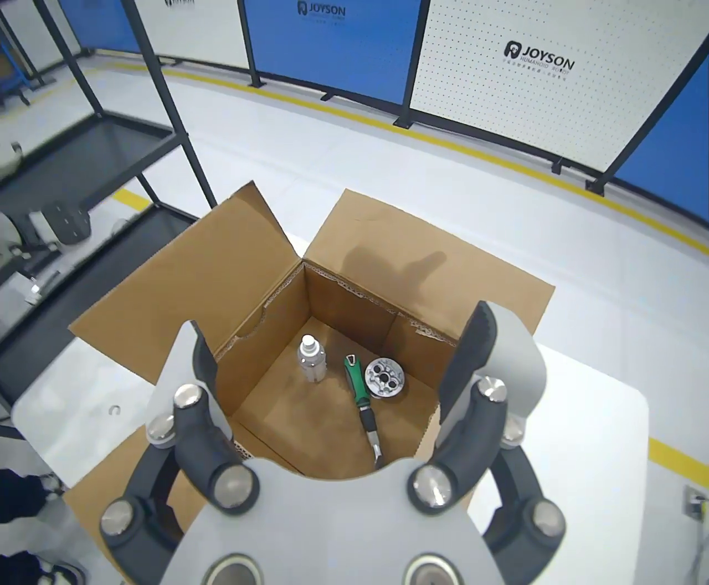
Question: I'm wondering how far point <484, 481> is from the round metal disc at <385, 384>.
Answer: 20.4 cm.

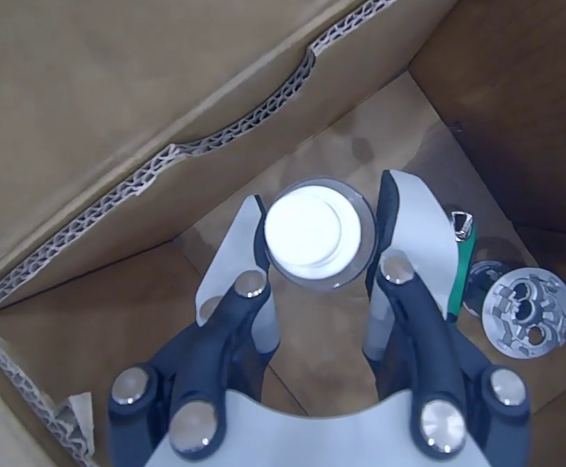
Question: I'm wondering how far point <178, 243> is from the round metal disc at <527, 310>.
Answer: 23.6 cm.

